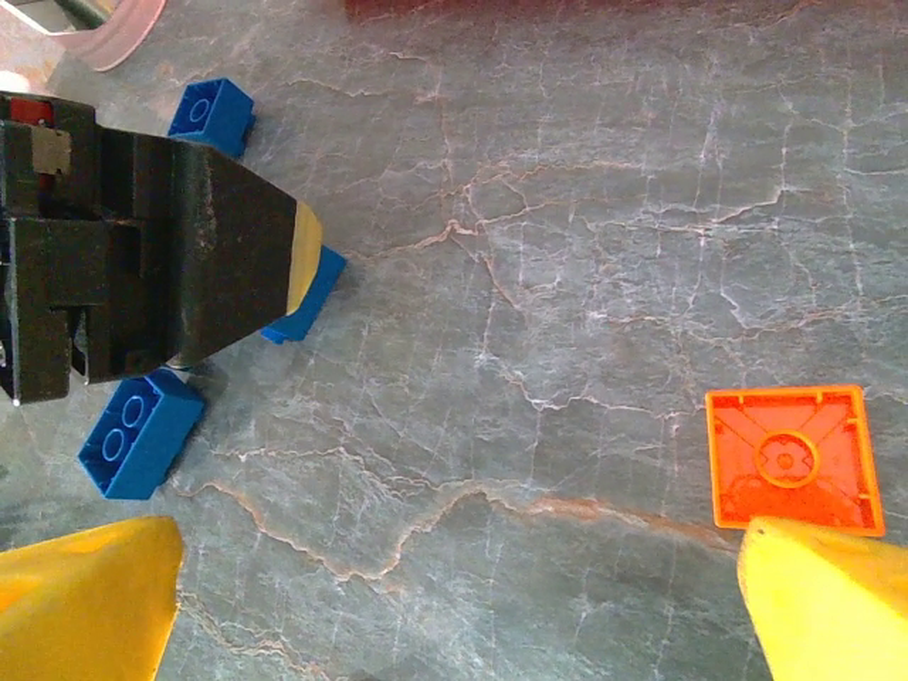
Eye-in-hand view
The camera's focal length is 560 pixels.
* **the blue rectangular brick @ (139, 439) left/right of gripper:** left
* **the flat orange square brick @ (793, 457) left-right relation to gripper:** right
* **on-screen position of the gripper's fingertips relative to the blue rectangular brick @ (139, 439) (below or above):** below
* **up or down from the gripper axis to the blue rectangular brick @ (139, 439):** down
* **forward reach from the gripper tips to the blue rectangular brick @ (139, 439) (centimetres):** 10.9
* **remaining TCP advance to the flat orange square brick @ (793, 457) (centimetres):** 3.4
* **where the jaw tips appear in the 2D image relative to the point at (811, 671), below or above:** above
